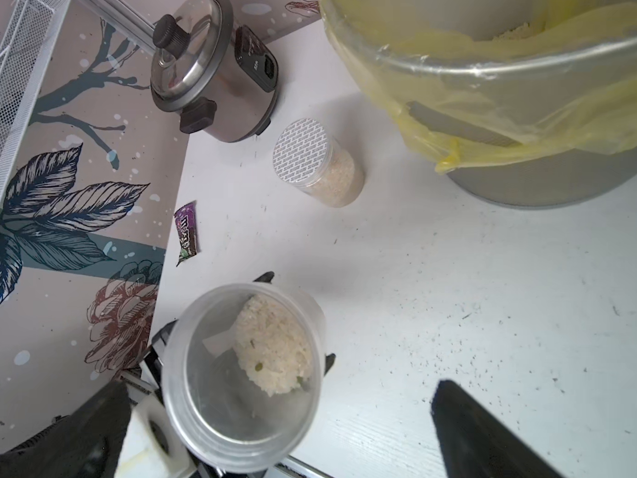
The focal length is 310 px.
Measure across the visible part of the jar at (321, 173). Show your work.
Physical span ≈ 13.9 cm
Endpoints: (282, 133), (350, 202)
Span in the image = sqrt((350 - 282)^2 + (202 - 133)^2) = 97 px
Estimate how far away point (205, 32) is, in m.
0.48
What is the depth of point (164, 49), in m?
0.52
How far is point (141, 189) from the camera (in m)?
0.76
